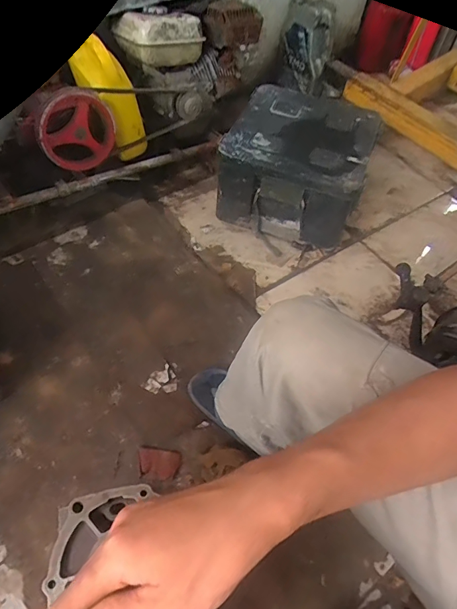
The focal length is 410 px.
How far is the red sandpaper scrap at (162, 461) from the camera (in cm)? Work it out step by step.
Opposite edges: (139, 463), (181, 463)
Physical size ≈ 8.2 cm
Size in the image = 181 − 139 = 42 px
Depth = focal length × physical size ÷ size in the image = 410 × 8.2 ÷ 42 = 80.0 cm
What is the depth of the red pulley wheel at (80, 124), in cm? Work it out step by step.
Opposite edges: (76, 86), (76, 173)
Physical size ≈ 20.9 cm
Size in the image = 173 − 86 = 87 px
Depth = focal length × physical size ÷ size in the image = 410 × 20.9 ÷ 87 = 98.5 cm
